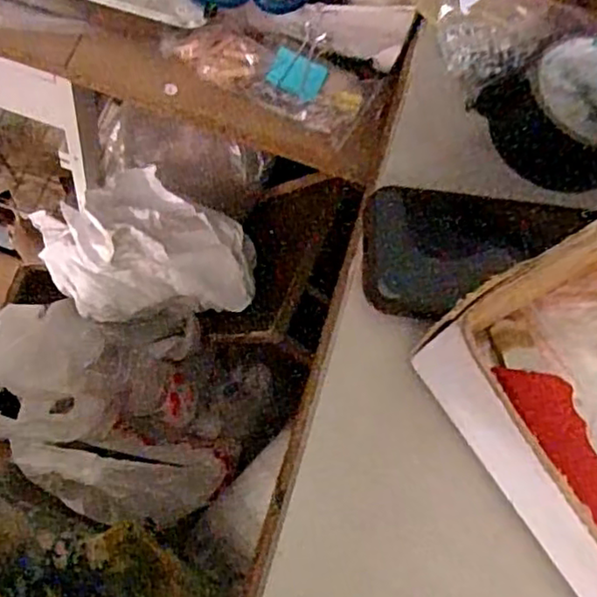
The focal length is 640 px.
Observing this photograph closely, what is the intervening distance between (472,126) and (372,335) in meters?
0.17

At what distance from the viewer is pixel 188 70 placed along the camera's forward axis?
51.4 cm

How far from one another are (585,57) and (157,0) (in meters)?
0.29

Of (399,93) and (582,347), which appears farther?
(399,93)

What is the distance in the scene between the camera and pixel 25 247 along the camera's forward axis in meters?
0.97

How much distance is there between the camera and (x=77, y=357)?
670 millimetres

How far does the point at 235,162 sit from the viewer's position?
0.84m

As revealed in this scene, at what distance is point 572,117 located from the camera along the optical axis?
1.618ft

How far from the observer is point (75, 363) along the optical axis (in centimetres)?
66.7

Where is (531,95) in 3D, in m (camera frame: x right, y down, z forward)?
(0.141, -0.130, 0.453)

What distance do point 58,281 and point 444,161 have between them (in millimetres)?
451

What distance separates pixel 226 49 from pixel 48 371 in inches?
14.87

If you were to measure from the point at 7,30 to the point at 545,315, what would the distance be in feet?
1.50

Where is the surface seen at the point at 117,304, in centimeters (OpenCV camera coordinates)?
(-20.7, 0.7, 69.5)

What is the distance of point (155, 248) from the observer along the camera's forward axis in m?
0.69

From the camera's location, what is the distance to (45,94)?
1.795 feet

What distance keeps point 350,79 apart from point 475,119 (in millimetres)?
125

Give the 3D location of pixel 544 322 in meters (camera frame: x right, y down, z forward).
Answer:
(0.129, 0.013, 0.391)

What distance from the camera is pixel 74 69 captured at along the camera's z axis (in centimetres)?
51.0
